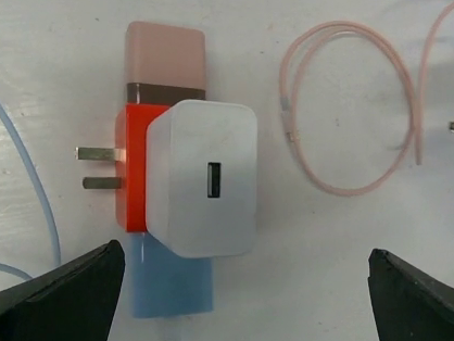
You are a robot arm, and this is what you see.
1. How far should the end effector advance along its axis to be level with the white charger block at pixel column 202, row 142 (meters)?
About 0.028 meters
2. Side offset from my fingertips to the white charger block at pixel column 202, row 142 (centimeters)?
1.5 centimeters left
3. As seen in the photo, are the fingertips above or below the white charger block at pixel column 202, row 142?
Below
